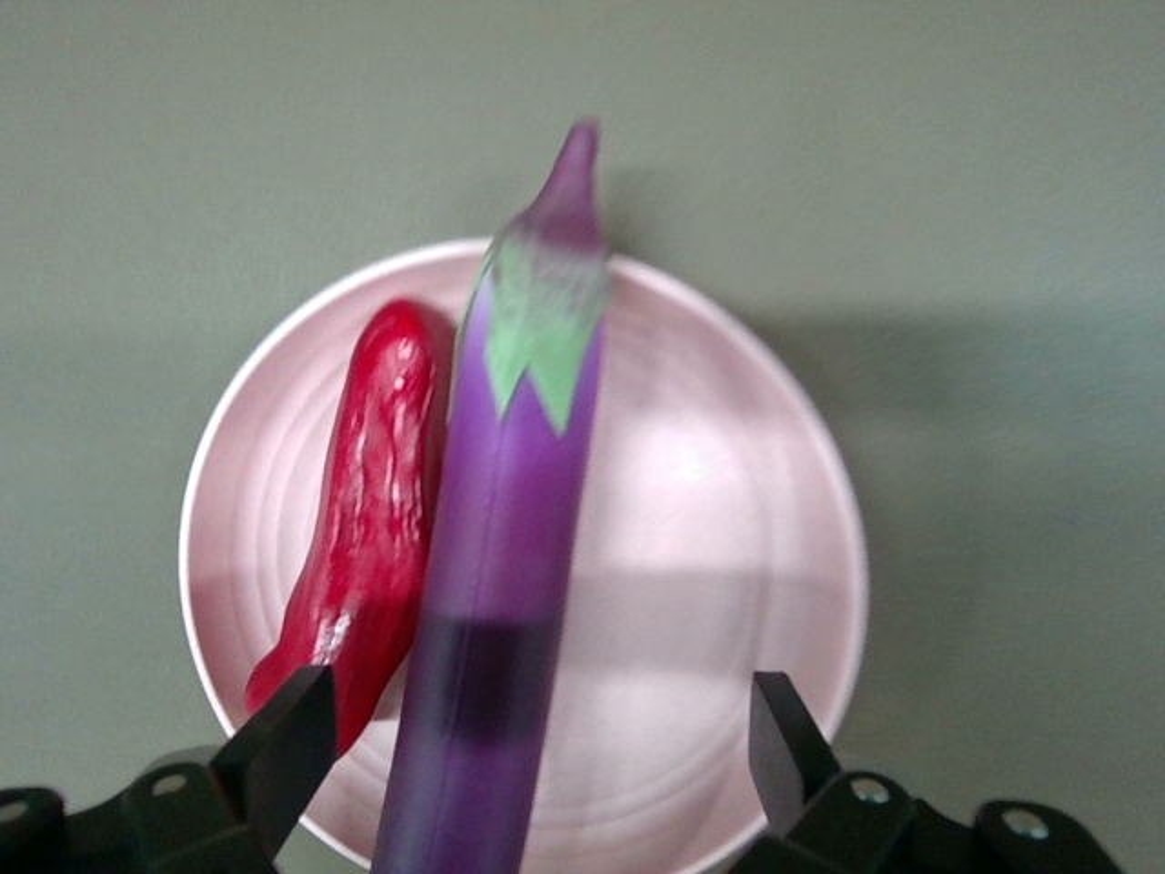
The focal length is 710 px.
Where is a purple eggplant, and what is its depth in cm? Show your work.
Location: (501, 603)
Endpoints: (440, 490), (578, 513)
Size in pixels = √((578 - 440)² + (513 - 490)²) = 140 px
Real size ≈ 3.5 cm
Depth = focal length · real size / size in pixels = 710 · 3.5 / 140 = 17.8 cm
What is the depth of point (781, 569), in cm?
20.5
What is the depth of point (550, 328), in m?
0.160
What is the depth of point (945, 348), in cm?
20.4
